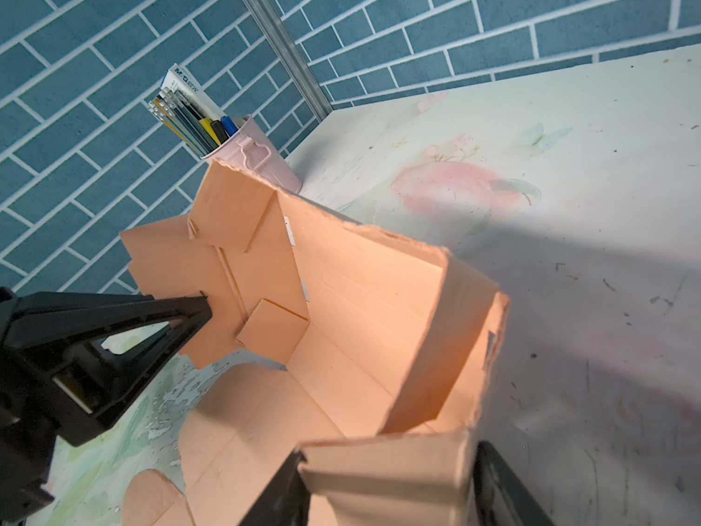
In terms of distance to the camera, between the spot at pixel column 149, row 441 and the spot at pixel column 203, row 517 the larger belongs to the spot at pixel column 149, row 441.
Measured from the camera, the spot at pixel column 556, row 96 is 311 mm away.
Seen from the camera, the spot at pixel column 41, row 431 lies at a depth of 166 mm.
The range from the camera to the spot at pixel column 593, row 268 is 181 mm.
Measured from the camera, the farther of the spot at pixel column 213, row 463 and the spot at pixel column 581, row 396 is the spot at pixel column 213, row 463.
